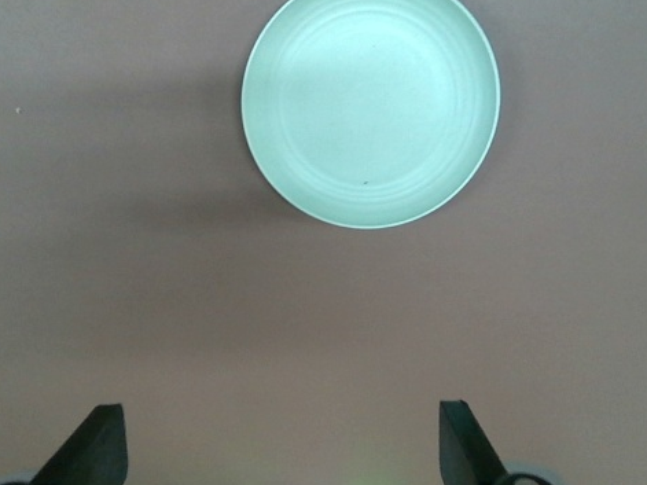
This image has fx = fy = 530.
Q1. In terms of distance from the camera, by what margin does the spot at pixel (644,423) exceed the spot at pixel (462,21)? (in millimeters) Answer in a sentence.
A1. Along the viewing axis, the spot at pixel (644,423) lies beyond the spot at pixel (462,21) by 165 mm.

Q2. Please report the distance between the lens and the pale green plate at (370,100). (in millimeters) Answer in a sentence.
A2. The pale green plate at (370,100) sits 475 mm from the camera.

Q3. Tell me the distance from the viewpoint to the spot at pixel (7,351). (in millimeters) Answer in a sentence.
A3. The range from the camera to the spot at pixel (7,351) is 607 mm.

